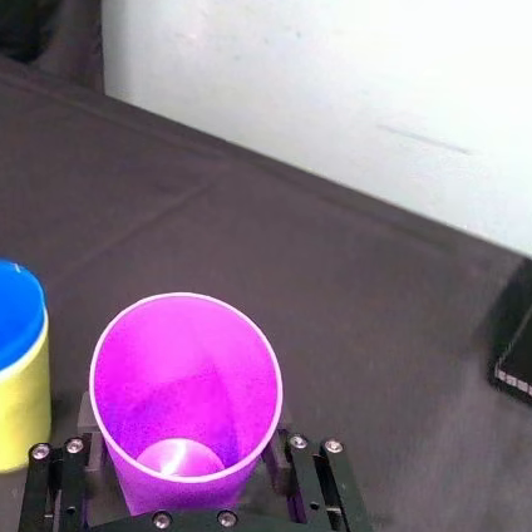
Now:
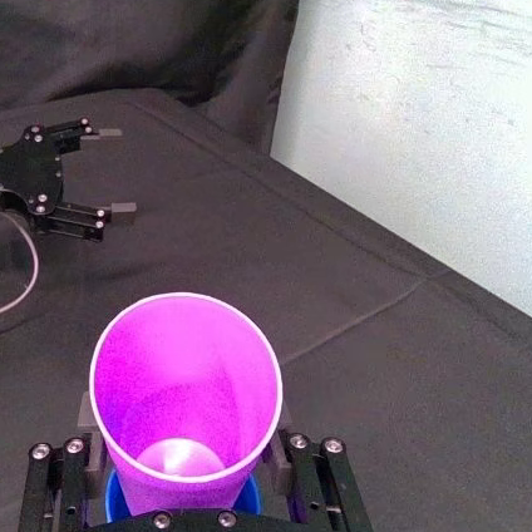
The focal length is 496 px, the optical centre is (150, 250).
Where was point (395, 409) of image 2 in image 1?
[211, 262]
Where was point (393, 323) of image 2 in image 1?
[207, 199]
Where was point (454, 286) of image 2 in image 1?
[259, 164]
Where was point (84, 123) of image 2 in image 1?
out of view
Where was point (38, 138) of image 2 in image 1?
out of view
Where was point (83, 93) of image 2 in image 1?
out of view
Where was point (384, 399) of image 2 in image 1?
[201, 256]
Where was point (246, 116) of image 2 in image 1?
[76, 68]
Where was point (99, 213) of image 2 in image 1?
out of view
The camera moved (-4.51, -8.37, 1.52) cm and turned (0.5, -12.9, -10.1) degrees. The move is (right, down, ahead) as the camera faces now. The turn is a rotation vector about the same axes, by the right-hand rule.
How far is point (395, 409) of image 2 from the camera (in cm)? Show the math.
In image 1: (211, 262)
Lens distortion: small
Without the rotation = (211, 262) rotated by (-0.5, 12.9, 10.1) degrees = (325, 288)
Parallax in y = 288 - 409 = -121 px
Pixels from centre = 288 - 250 = 38 px
Depth = (focal length × move down - pixels from centre × move ahead) / parallax = (496 × (-8.37) - 38 × 1.52) / (-121) = (-4151.52 - 57.76) / (-121) = -4209.28 / (-121) = 34.8 cm
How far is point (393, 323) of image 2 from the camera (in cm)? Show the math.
In image 1: (207, 199)
Lens distortion: small
Without the rotation = (207, 199) rotated by (-0.5, 12.9, 10.1) degrees = (333, 222)
Parallax in y = 222 - 323 = -101 px
Pixels from centre = 222 - 250 = -28 px
Depth = (focal length × move down - pixels from centre × move ahead) / parallax = (496 × (-8.37) - (-28) × 1.52) / (-101) = (-4151.52 - (-42.56)) / (-101) = -4108.96 / (-101) = 40.7 cm
